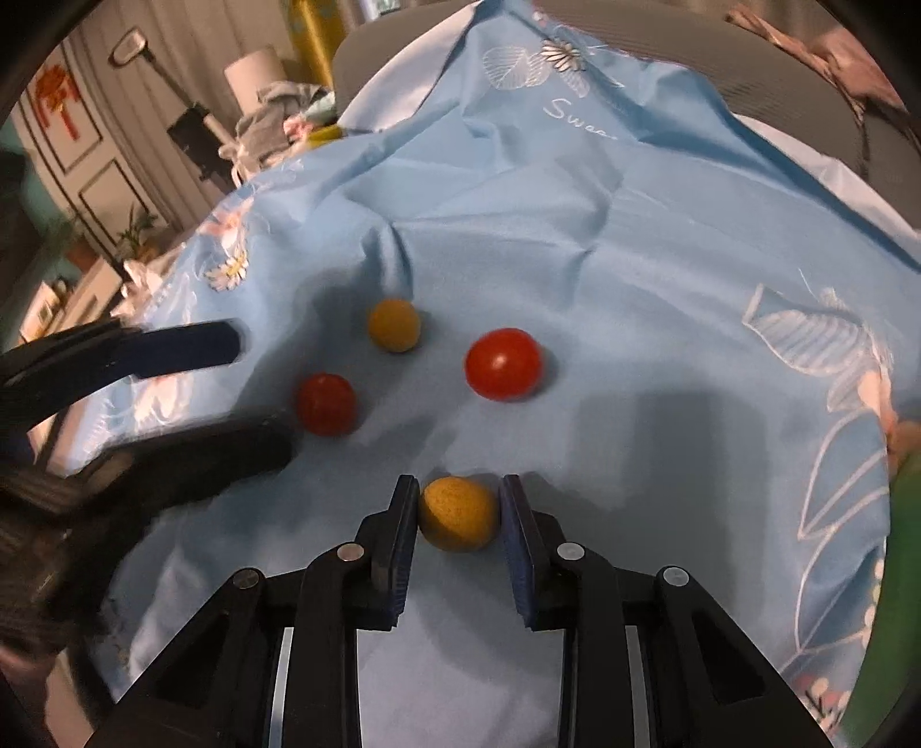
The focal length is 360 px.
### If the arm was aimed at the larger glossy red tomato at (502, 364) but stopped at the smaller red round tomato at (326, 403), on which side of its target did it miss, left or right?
left

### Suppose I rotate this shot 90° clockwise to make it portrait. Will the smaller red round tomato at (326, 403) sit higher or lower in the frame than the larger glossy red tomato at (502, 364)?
higher

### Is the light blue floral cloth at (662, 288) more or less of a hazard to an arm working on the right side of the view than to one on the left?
more

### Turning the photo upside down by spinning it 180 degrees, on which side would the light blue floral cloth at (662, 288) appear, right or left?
left

